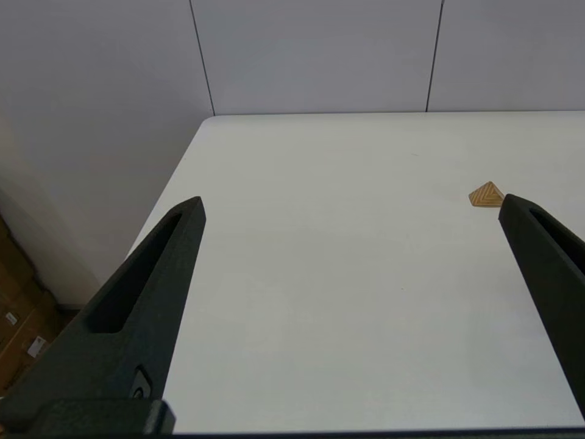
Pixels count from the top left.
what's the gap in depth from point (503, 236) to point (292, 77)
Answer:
Approx. 25.1 centimeters
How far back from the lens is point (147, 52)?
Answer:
Approx. 70.3 centimeters
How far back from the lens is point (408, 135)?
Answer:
Approx. 64.8 centimeters
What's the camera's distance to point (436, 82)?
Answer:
Approx. 66.9 centimeters
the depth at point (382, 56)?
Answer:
Approx. 65.2 centimeters
